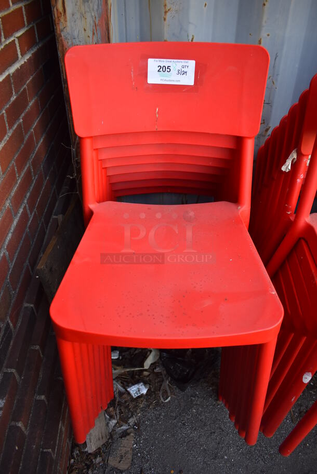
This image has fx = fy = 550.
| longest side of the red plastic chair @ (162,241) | 3 feet |
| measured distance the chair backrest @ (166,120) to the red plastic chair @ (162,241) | 1 foot |
